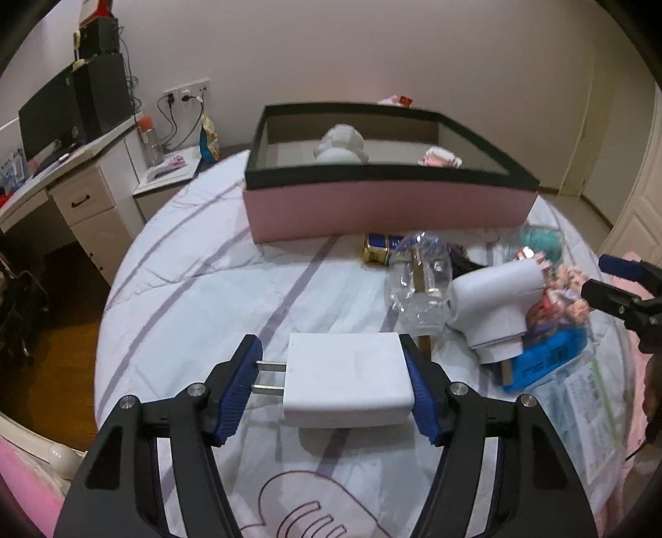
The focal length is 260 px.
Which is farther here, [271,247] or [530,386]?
[271,247]

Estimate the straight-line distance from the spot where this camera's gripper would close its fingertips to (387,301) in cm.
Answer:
4.8

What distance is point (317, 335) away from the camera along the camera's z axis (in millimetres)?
107

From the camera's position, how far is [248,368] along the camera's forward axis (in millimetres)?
95

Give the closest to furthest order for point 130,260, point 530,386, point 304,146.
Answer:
point 530,386 → point 130,260 → point 304,146

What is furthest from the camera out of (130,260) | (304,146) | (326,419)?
(304,146)

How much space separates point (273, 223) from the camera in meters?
0.18

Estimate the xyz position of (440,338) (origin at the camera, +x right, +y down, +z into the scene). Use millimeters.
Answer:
(67, 39, 135)

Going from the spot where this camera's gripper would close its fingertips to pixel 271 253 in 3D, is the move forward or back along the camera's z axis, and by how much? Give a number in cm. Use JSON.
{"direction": "forward", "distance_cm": 5.0}

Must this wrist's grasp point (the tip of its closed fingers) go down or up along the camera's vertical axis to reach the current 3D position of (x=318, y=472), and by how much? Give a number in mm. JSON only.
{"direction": "down", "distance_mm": 54}

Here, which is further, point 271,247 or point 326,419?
point 271,247

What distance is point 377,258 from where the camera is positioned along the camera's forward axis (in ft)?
0.57

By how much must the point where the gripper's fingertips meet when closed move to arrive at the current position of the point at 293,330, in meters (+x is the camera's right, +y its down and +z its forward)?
(-0.018, -0.002, 0.008)

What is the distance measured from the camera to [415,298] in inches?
5.36

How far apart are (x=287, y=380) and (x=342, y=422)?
27 mm

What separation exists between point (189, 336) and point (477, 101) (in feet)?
6.38

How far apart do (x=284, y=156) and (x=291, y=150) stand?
0.02 metres

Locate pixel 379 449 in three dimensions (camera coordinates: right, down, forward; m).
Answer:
(0.025, 0.082, 0.095)

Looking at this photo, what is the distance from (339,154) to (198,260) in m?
0.14

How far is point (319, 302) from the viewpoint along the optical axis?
152 mm

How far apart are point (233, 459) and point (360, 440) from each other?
60 millimetres

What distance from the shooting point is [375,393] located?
8.3cm

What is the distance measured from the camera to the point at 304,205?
175 mm

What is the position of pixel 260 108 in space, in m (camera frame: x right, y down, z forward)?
(-0.324, -0.819, 1.061)

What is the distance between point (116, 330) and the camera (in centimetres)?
12.9

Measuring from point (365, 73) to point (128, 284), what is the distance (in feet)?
4.62

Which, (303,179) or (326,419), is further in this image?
(303,179)
